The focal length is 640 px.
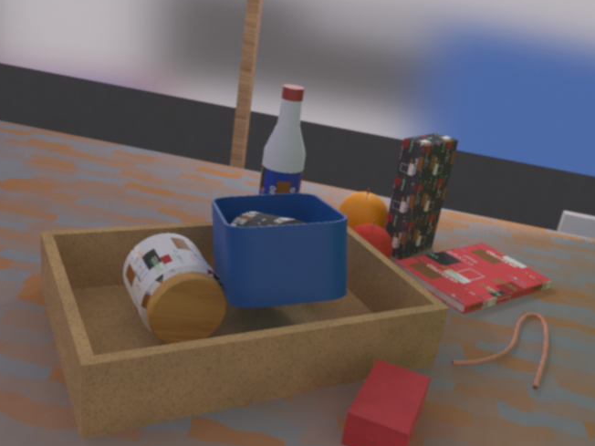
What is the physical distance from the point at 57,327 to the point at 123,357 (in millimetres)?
139

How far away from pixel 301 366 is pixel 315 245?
4.73 inches

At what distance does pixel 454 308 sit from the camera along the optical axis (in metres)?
0.85

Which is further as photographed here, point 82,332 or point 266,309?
point 266,309

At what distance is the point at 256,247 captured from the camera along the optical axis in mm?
633

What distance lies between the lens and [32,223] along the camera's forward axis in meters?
0.91

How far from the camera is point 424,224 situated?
0.98 metres

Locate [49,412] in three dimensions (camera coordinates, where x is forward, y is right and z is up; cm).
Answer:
(56.8, -21.8, -16.7)

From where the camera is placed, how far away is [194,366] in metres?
0.57

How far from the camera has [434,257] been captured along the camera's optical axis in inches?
37.95

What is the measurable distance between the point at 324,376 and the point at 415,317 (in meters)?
0.12

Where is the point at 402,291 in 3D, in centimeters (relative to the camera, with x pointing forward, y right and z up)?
(74.3, 12.3, -8.0)

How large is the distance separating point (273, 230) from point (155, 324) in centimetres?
15.3

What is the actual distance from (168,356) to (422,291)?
304 millimetres

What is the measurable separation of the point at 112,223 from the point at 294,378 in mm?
441

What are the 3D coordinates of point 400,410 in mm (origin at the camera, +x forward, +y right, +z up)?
(573, 93, -171)

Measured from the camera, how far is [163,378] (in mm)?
556

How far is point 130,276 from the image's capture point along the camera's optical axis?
69.2 centimetres

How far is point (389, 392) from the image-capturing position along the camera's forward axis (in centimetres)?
59.6
